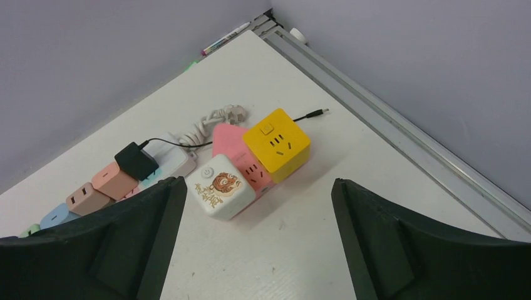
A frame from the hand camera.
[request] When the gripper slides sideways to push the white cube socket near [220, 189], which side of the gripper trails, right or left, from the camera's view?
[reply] Right
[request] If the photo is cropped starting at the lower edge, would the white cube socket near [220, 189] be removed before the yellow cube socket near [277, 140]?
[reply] Yes
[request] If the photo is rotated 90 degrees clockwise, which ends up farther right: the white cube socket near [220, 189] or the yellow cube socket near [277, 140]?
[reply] The yellow cube socket
